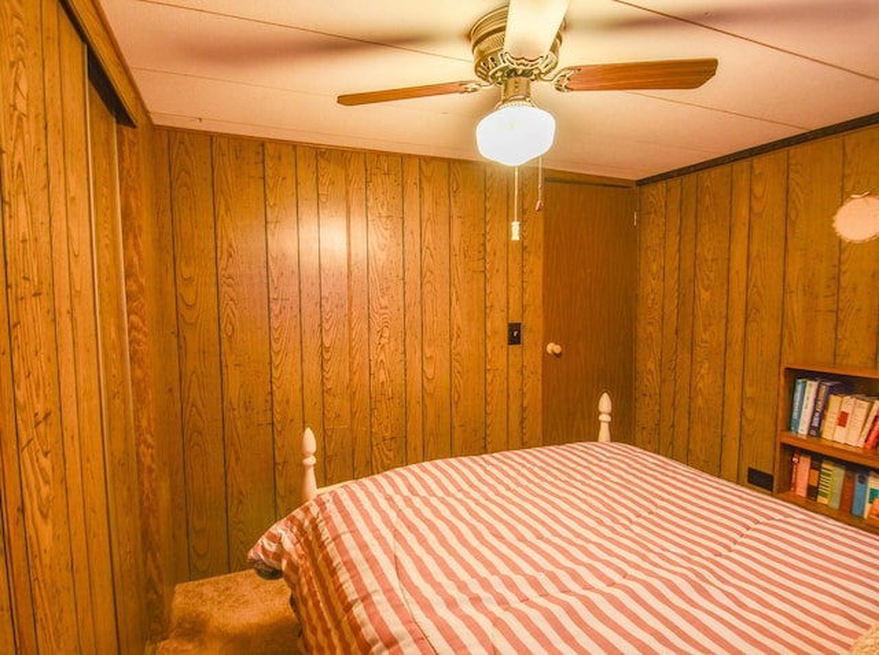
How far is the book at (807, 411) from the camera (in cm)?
212.9
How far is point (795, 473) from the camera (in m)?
2.207
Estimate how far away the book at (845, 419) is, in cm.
200.2
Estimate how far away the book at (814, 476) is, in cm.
212.7
